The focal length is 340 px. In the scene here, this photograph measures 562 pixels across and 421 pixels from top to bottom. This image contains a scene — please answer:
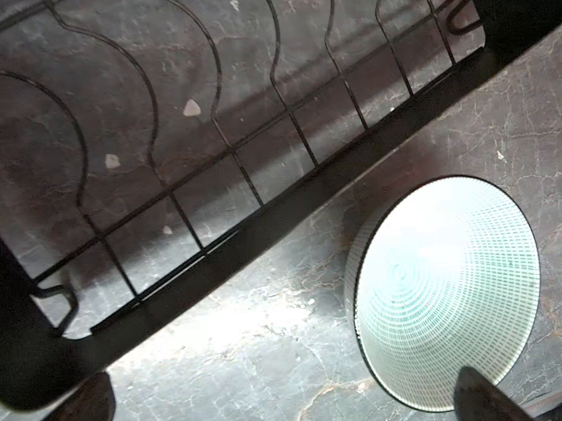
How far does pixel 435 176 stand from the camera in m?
0.233

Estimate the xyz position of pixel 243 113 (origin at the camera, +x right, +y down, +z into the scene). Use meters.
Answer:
(-0.021, -0.052, 0.191)

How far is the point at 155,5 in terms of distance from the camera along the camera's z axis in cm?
17.3

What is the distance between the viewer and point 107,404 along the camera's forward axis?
0.095m

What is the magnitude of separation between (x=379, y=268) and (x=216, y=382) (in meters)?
0.115

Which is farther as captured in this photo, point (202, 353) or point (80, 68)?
point (202, 353)

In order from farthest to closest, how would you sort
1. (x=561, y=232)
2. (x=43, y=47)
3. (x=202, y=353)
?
(x=561, y=232), (x=202, y=353), (x=43, y=47)

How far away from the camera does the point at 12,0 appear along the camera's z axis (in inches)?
6.15

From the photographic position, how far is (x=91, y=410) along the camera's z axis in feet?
0.285

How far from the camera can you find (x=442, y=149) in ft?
0.760

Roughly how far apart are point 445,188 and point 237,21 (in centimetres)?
13.9

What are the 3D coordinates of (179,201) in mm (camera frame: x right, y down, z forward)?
(-55, -5, 187)

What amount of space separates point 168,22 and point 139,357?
16.9 centimetres

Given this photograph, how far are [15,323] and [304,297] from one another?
0.142 metres

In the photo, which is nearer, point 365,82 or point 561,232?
point 365,82

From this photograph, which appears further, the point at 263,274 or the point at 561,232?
the point at 561,232

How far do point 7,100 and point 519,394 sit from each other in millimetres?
386

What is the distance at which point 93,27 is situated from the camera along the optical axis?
16.6cm

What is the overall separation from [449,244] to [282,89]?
0.134 metres

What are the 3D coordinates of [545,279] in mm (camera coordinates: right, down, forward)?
(210, 50, 272)

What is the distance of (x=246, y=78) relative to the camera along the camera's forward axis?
19.0 cm

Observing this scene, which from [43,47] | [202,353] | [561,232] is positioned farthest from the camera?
[561,232]

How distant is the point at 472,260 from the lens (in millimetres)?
207
